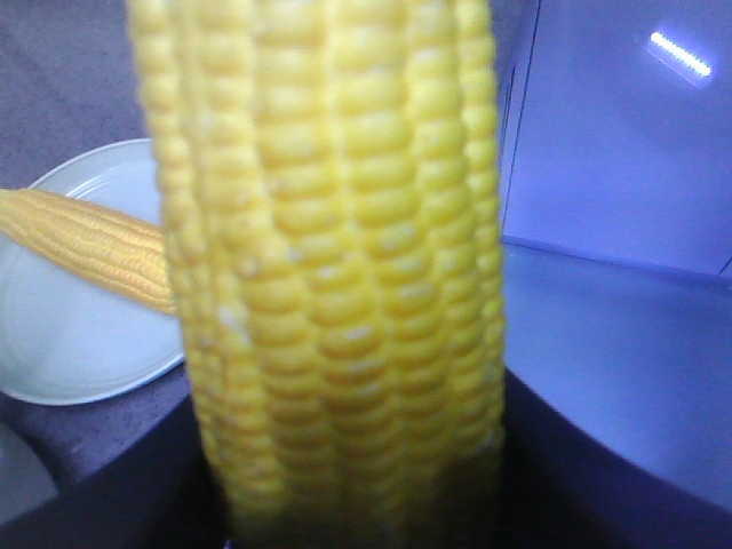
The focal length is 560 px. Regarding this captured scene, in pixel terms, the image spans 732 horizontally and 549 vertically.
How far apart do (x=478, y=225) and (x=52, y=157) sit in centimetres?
44.8

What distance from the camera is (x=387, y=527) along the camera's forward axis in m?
0.080

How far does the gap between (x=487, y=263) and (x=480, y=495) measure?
1.38 inches

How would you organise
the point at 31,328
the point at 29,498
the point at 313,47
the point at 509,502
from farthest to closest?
1. the point at 31,328
2. the point at 29,498
3. the point at 509,502
4. the point at 313,47

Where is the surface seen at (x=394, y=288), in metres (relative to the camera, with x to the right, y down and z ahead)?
(0.005, 0.005, 0.070)

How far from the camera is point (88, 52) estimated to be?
0.511 metres

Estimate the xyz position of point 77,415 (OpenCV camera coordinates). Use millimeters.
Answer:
(-160, 97, 333)

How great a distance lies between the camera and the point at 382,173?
66 mm

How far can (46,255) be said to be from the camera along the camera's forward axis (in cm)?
38.5

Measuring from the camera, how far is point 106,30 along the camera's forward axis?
1.721ft

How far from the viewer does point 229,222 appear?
2.64 inches

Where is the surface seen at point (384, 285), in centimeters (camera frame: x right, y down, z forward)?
(0.4, 0.4, 7.0)

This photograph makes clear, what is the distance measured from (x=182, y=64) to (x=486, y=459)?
0.217 feet

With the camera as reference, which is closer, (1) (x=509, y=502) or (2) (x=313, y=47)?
(2) (x=313, y=47)

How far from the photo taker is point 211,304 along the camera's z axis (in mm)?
72

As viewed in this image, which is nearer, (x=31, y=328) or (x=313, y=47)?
(x=313, y=47)

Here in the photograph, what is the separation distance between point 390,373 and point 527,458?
2.2cm

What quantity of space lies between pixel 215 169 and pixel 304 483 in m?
0.043

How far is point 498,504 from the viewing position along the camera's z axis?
3.52 inches

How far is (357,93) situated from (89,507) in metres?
0.055

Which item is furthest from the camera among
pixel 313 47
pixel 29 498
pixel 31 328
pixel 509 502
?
pixel 31 328

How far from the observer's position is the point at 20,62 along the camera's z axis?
52.0cm

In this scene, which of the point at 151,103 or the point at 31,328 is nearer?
the point at 151,103
